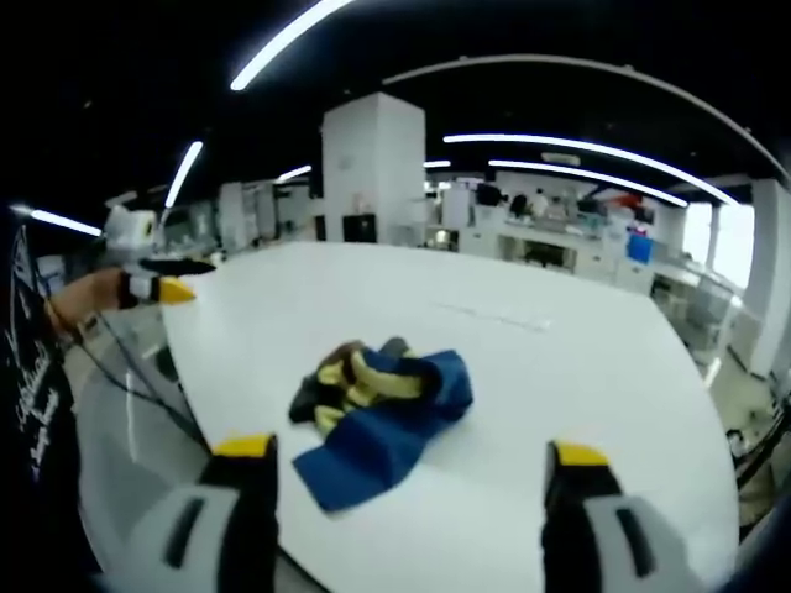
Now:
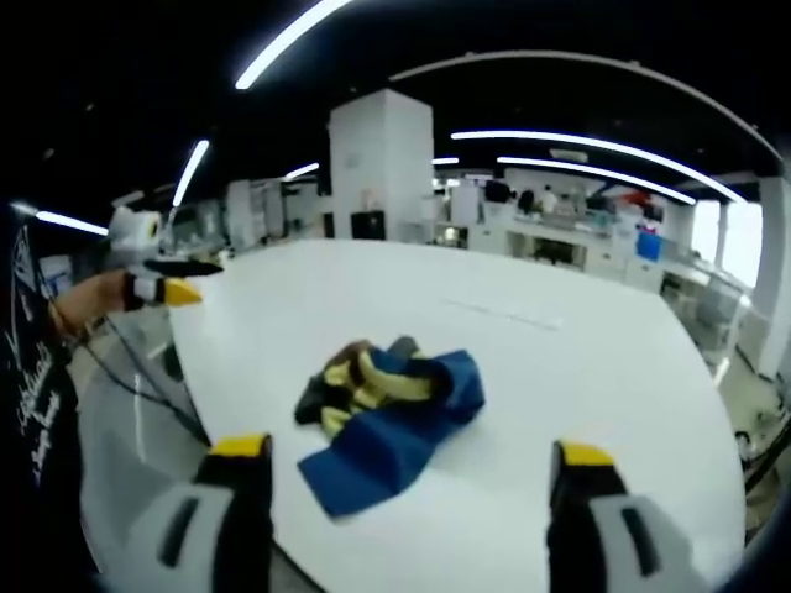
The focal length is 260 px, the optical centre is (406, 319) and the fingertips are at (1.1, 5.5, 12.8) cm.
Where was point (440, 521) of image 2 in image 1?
[432, 516]
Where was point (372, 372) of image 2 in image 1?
[364, 371]
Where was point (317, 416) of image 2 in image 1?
[310, 415]
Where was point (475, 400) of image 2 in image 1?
[463, 398]
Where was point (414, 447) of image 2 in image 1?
[406, 444]
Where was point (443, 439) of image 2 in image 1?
[433, 435]
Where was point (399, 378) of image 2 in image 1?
[391, 377]
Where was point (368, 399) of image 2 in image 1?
[361, 397]
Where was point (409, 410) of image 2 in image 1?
[401, 408]
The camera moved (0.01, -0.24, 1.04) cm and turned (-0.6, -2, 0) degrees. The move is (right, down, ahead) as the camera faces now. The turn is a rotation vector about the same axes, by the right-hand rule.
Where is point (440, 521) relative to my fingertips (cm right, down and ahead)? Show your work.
In image 1: (432, 516)
Lens distortion: too large to triangulate
Estimated depth ≈ 18.2 cm
Right of the camera ≈ 3.1 cm
Down from the camera ≈ 18.4 cm
From the fingertips = (right, down, depth) - fingertips = (3.1, 18.4, 18.2) - (1.1, 5.5, 12.8) = (2.0, 12.9, 5.4) cm
Would the fingertips close on that exact spot? no
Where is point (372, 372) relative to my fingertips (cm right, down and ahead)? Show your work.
In image 1: (364, 371)
Lens distortion: small
Corrected for the turn = (364, 371) rotated by (0.6, 2, 0) degrees = (373, 368)
Shift in y = 368 - 372 = -4 px, too small to triangulate
Estimated depth ≈ 27.5 cm
Right of the camera = (x - centre x) * depth / focal length = (372 - 406) * 27.5 / 260 = -3.6 cm
Down from the camera = (y - centre y) * depth / focal length = (372 - 319) * 27.5 / 260 = 5.6 cm
From the fingertips = (right, down, depth) - fingertips = (-3.6, 5.6, 27.5) - (1.1, 5.5, 12.8) = (-4.7, 0.1, 14.7) cm
Would the fingertips close on that exact spot? no
